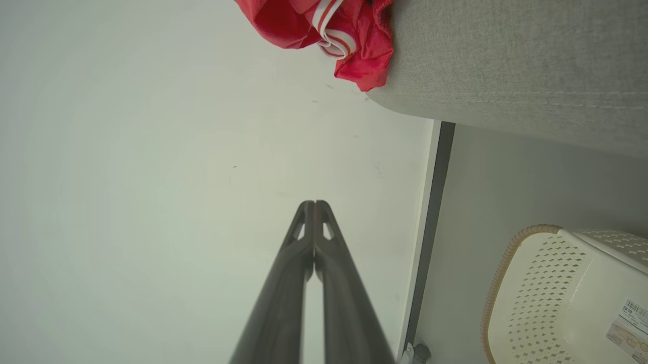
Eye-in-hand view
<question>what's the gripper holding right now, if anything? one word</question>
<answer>Nothing</answer>
<question>From where this photo was taken, how far away is the clothing near (328, 35), in centimeters? Roughly is fine.</question>
<answer>From the look of it, the clothing near (328, 35) is 24 centimeters from the camera.</answer>
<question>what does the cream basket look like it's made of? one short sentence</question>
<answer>The basket looks like it's made of plastic.</answer>
<question>What's the range from the camera to point (235, 90), in centimeters? Roughly is fine.</question>
<answer>The range from the camera to point (235, 90) is 55 centimeters.</answer>
<question>Depth reading at point (511, 157), in centimeters? Roughly is fine.</question>
<answer>From where the picture was taken, point (511, 157) is about 51 centimeters away.</answer>
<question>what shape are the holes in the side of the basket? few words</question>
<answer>small rounded ovals</answer>
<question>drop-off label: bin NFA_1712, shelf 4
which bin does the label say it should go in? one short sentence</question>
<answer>It should go in bin NFA_1712.</answer>
<question>which one closer to camera, the seat near (505, 61) or the basket near (561, 298)?</question>
<answer>When the seat near (505, 61) and the basket near (561, 298) are compared by distance to the camera, the closer is the seat.</answer>
